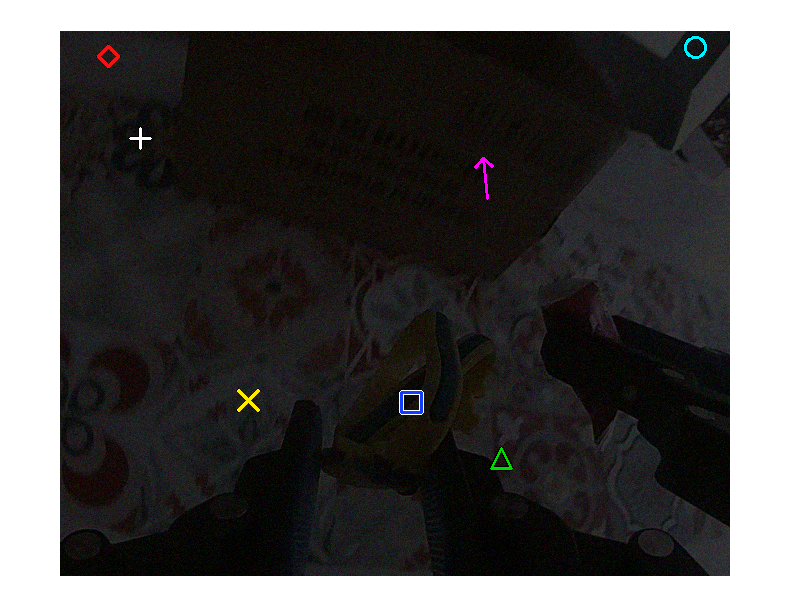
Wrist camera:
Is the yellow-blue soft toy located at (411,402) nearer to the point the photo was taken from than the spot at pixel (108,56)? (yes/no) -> yes
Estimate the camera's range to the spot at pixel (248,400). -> It's about 23.7 cm away.
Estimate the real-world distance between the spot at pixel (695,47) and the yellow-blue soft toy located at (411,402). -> Looks like 338.1 cm.
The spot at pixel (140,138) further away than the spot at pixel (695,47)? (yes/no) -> no
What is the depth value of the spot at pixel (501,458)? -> The depth is 27.6 cm.
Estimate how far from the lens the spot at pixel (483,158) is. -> Approximately 25.4 cm.
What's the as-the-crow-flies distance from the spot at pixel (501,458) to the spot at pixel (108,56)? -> Close to 43.9 cm.
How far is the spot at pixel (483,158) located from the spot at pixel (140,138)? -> I get 23.5 cm.
